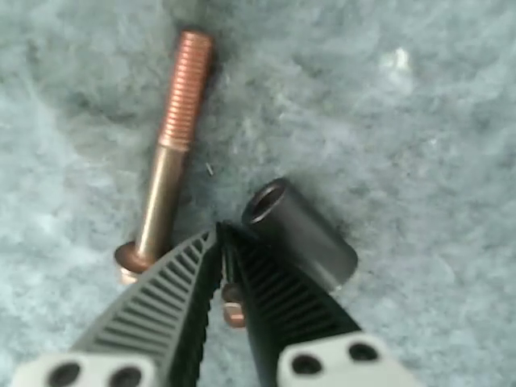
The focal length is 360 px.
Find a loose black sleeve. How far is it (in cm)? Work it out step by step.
Position in the image: (299, 232)
Opposite edges: (255, 194), (351, 274)
Size in the image = sqrt((351 - 255)^2 + (274 - 194)^2) = 125 px
Real size: about 3.8 cm
Distance from the camera = focal length * real size / size in the image = 360 * 3.8 / 125 = 10.9 cm
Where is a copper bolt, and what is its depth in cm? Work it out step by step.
Position in the image: (167, 157)
Opposite edges: (135, 272), (205, 35)
Size in the image = sqrt((205 - 135)^2 + (272 - 35)^2) = 247 px
Real size: about 7.1 cm
Distance from the camera = focal length * real size / size in the image = 360 * 7.1 / 247 = 10.3 cm
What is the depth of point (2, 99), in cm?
10.0
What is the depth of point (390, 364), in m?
0.071
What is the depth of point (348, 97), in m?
0.100
